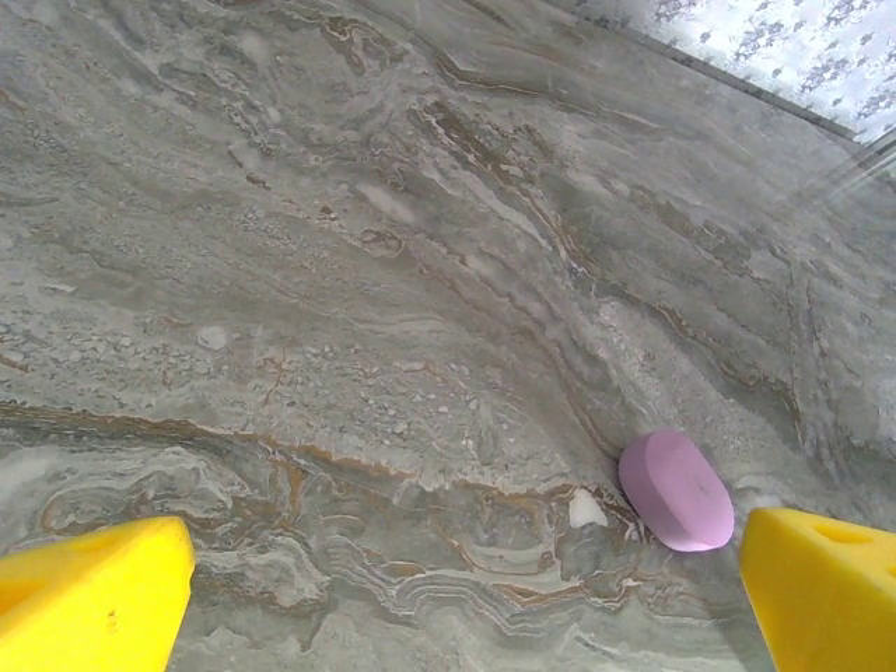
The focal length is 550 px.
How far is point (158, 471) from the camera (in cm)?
18.5
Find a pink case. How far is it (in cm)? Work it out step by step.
Location: (675, 490)
Endpoints: (638, 439), (715, 548)
Span in the image = sqrt((715 - 638)**2 + (548 - 439)**2) = 133 px
Physical span ~ 5.8 cm
Depth = focal length * physical span / span in the image = 550 * 5.8 / 133 = 24.0 cm
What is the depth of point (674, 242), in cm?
38.6
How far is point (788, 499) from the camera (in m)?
0.323
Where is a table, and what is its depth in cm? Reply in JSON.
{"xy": [352, 252], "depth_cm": 26.0}
